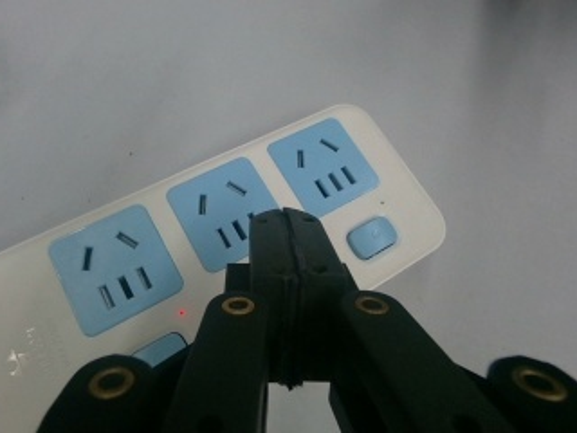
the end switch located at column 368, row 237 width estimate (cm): 1.2
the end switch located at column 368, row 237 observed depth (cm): 14.2
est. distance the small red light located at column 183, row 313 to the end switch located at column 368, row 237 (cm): 7.1
